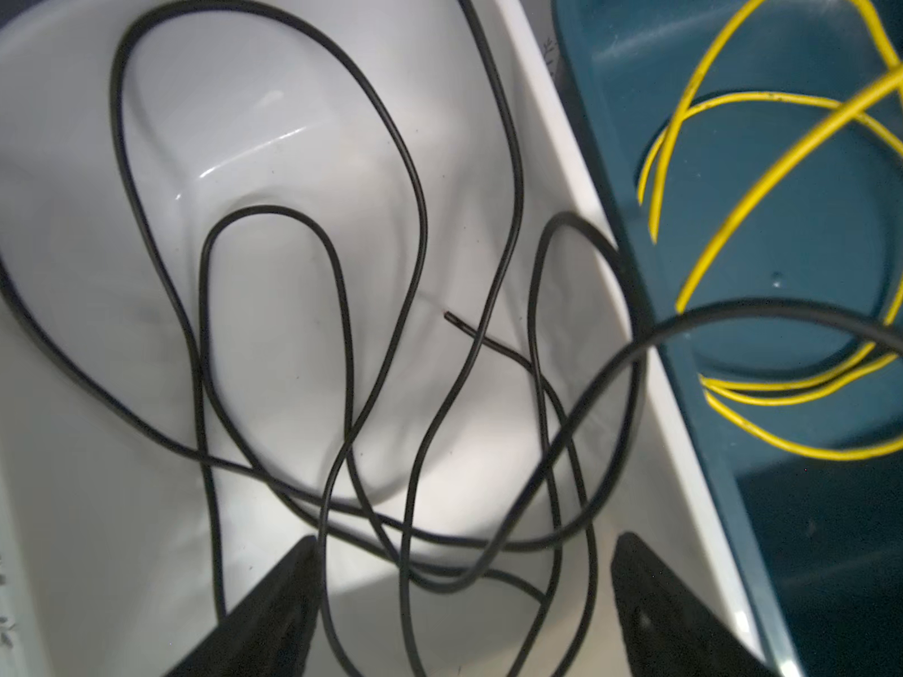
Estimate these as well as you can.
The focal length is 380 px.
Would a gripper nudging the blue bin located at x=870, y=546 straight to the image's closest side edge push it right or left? right
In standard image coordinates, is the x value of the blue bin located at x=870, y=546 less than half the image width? no
